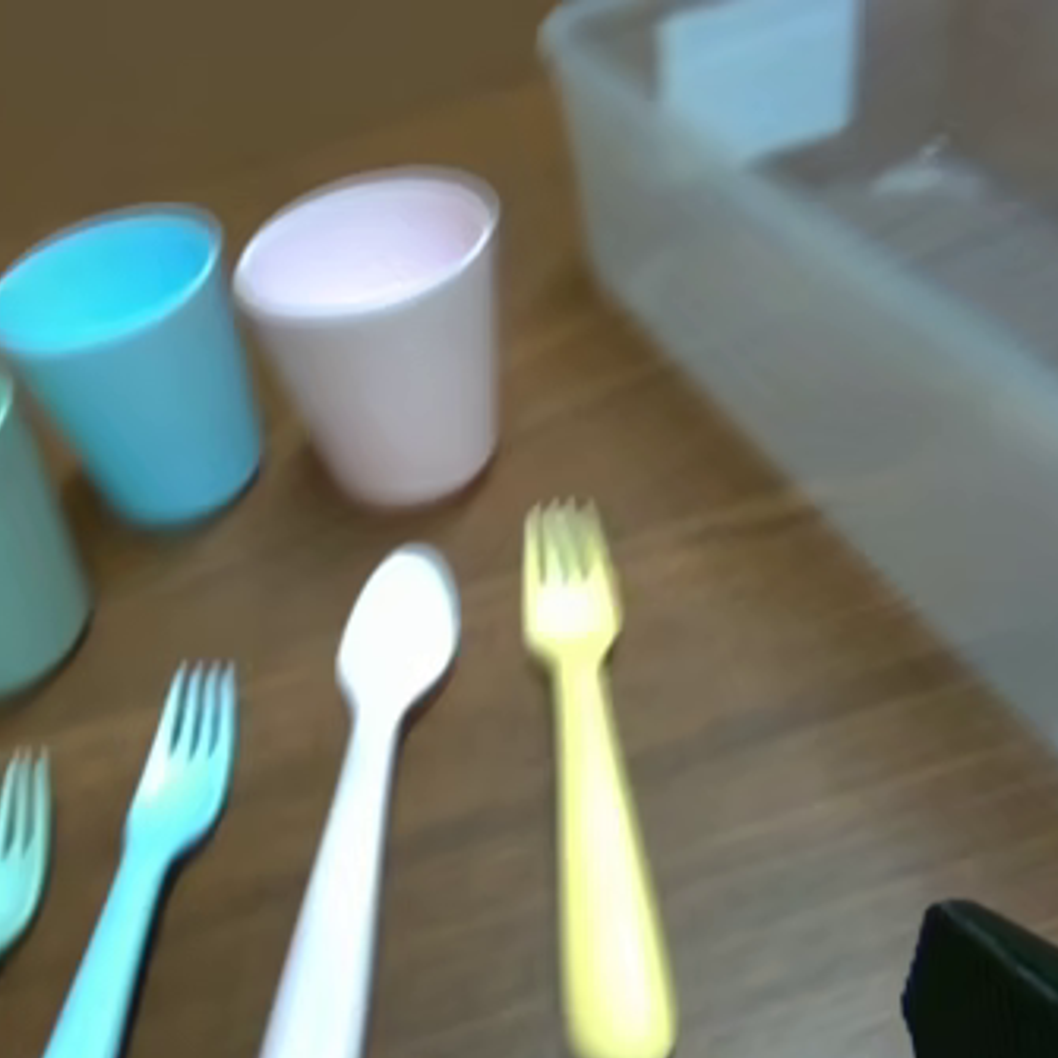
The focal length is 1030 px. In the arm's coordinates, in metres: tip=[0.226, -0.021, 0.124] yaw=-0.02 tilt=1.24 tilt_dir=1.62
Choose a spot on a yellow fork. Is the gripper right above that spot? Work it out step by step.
Yellow fork: at (617, 993)
Going straight down, the gripper lands: below the picture
Error right in the picture: about 0.019 m
Error up in the picture: about 0.044 m
Picture right, in the arm's axes = (cos(yaw), sin(yaw)) = (cos(-0.02), sin(-0.02)) = (1.000, -0.020)
Picture up, in the arm's axes = (-sin(yaw), cos(yaw)) = (0.020, 1.000)
Move = error right * picture right + error up * picture up = 0.019 * (1.000, -0.020) + 0.044 * (0.020, 1.000) = (0.020, 0.044) m
Target = tip + move = (0.226, -0.021) + (0.020, 0.044) = (0.246, 0.023) m
Distance to move = sqrt(0.020^2 + 0.044^2) = 0.048 m
Lined up (within 0.02 m)? 0.048 >= 0.02, so no
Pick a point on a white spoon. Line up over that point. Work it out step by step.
White spoon: at (399, 636)
Going straight down, the gripper lands: below the picture
Error right in the picture: about -0.029 m
Error up in the picture: about 0.149 m
Picture right, in the arm's axes = (cos(yaw), sin(yaw)) = (cos(-0.02), sin(-0.02)) = (1.000, -0.020)
Picture up, in the arm's axes = (-sin(yaw), cos(yaw)) = (0.020, 1.000)
Move = error right * picture right + error up * picture up = -0.029 * (1.000, -0.020) + 0.149 * (0.020, 1.000) = (-0.026, 0.150) m
Target = tip + move = (0.226, -0.021) + (-0.026, 0.150) = (0.200, 0.129) m
Distance to move = sqrt((-0.026)^2 + 0.150^2) = 0.152 m
Already lined up (within 0.02 m)? 0.152 >= 0.02, so no
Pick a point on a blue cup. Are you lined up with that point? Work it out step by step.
Blue cup: at (140, 396)
Going straight down, the gripper lands: below the picture
Error right in the picture: about -0.101 m
Error up in the picture: about 0.214 m
Picture right, in the arm's axes = (cos(yaw), sin(yaw)) = (cos(-0.02), sin(-0.02)) = (1.000, -0.020)
Picture up, in the arm's axes = (-sin(yaw), cos(yaw)) = (0.020, 1.000)
Move = error right * picture right + error up * picture up = -0.101 * (1.000, -0.020) + 0.214 * (0.020, 1.000) = (-0.097, 0.216) m
Target = tip + move = (0.226, -0.021) + (-0.097, 0.216) = (0.129, 0.195) m
Distance to move = sqrt((-0.097)^2 + 0.216^2) = 0.237 m
Lined up (within 0.02 m)? 0.237 >= 0.02, so no
